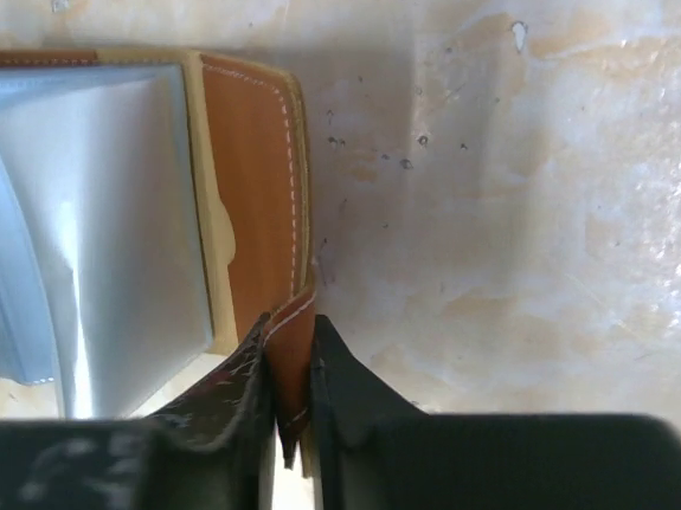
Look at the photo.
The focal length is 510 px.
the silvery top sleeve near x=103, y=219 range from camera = 13.2 cm
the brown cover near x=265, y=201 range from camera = 14.1 cm
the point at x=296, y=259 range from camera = 14.0 cm
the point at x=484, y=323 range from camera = 14.4 cm
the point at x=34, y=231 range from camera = 13.1 cm
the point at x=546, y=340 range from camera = 14.0 cm
